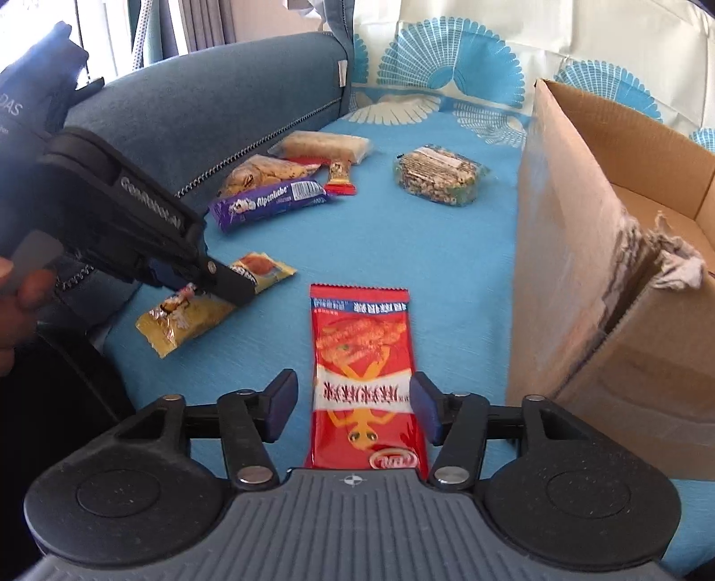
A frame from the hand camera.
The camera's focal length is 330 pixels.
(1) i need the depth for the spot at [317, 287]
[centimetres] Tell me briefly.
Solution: I'd say 21.1 centimetres.
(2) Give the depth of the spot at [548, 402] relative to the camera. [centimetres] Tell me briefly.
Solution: Its depth is about 8.2 centimetres.
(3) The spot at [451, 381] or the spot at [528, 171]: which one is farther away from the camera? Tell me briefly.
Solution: It's the spot at [528, 171].
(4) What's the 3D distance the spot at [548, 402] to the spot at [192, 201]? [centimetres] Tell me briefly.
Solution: My estimate is 33.3 centimetres.
